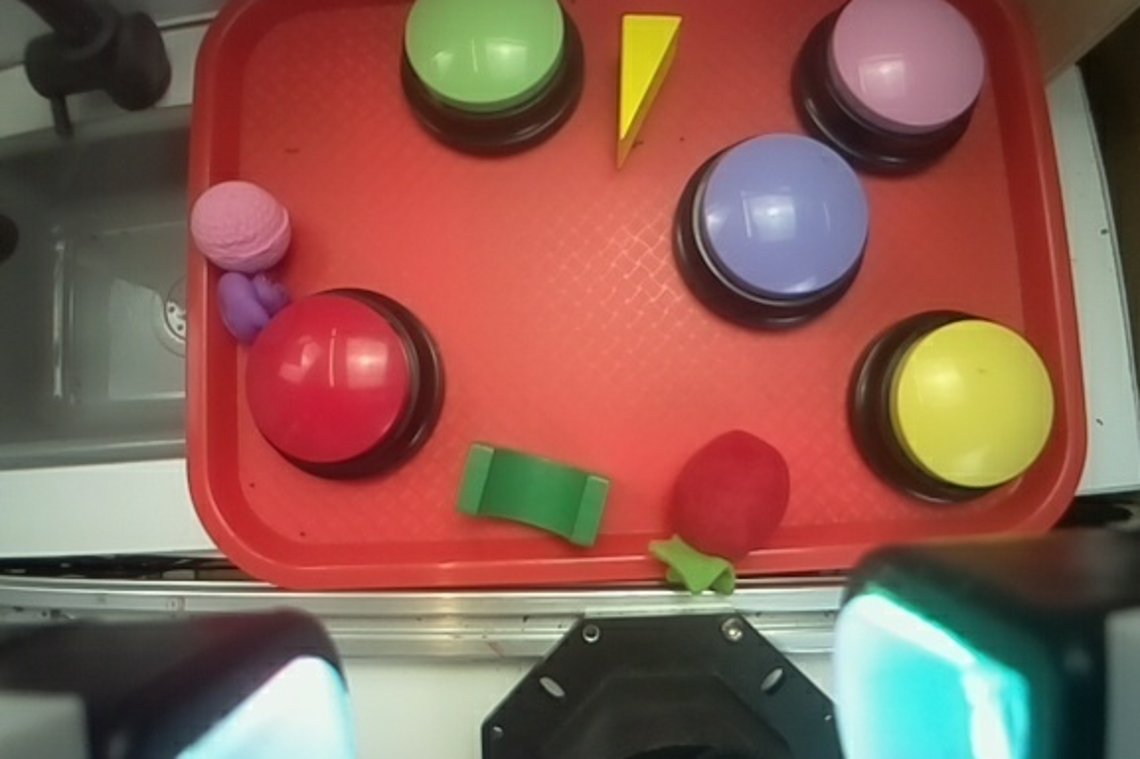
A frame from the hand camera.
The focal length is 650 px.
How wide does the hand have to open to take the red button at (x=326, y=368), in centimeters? approx. 7 cm
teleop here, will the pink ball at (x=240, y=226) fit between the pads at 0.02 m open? no
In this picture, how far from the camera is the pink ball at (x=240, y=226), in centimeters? approx. 28 cm
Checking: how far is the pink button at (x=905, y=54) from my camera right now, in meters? approx. 0.28 m
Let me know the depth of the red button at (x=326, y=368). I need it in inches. approx. 11 in
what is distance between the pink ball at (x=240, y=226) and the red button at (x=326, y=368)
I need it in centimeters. approx. 8 cm
